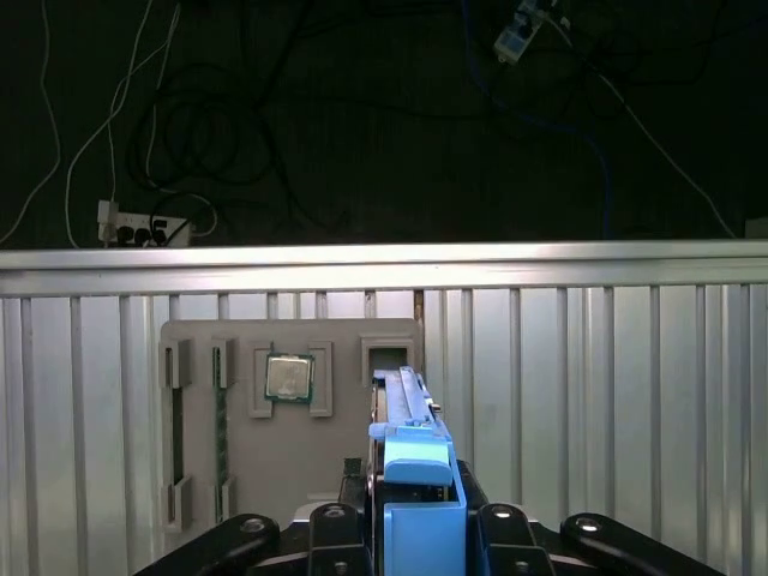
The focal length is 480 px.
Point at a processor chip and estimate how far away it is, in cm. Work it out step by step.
Pixel: (289, 371)
Edges: (287, 401), (291, 356)
Apparent span = sqrt((291 - 287)^2 + (401 - 356)^2) = 45 px
Real span ≈ 3.6 cm
Depth = focal length * real span / apparent span = 480 * 3.6 / 45 = 38.4 cm
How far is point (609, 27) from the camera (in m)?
1.208
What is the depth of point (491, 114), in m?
1.213
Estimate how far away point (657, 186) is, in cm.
123.2
